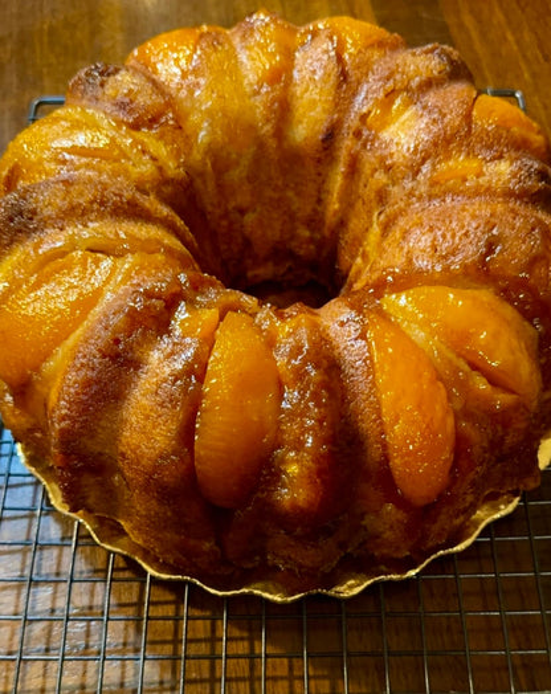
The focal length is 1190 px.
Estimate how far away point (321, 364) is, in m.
0.458
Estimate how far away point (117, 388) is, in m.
0.463
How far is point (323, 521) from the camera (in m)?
0.456
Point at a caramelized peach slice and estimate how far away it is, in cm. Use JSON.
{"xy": [236, 412], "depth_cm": 44.7}
